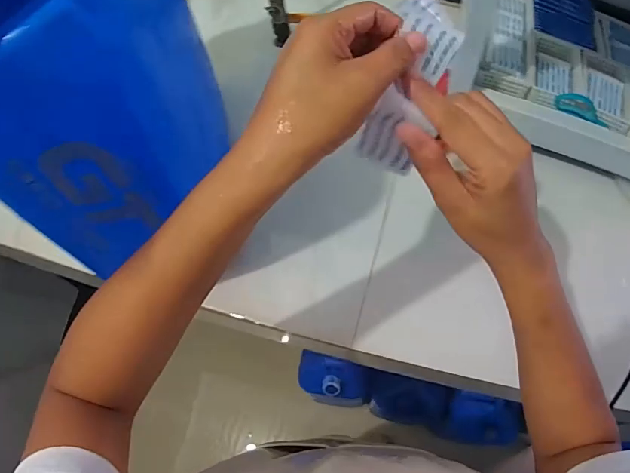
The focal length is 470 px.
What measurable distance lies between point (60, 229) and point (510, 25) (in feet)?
2.01

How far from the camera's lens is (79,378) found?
254 millimetres

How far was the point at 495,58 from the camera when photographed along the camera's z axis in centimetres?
54.5

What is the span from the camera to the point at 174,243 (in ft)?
0.80

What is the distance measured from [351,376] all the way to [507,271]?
734 millimetres

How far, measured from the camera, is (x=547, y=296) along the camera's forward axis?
0.29 m

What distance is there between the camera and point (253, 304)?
0.53m

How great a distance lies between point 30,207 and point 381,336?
0.38 m

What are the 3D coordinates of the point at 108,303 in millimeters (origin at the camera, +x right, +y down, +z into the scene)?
(-124, 38, 257)

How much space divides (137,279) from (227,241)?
0.06 meters

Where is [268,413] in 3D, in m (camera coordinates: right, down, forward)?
(-0.206, 0.767, 1.915)

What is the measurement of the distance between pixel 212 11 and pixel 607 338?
0.78 meters

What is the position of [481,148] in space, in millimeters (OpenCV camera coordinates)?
(91, -50, 242)

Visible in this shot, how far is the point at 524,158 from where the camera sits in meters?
0.24

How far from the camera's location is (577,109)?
1.656 feet

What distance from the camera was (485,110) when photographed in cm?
25.4

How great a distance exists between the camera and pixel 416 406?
0.96 meters
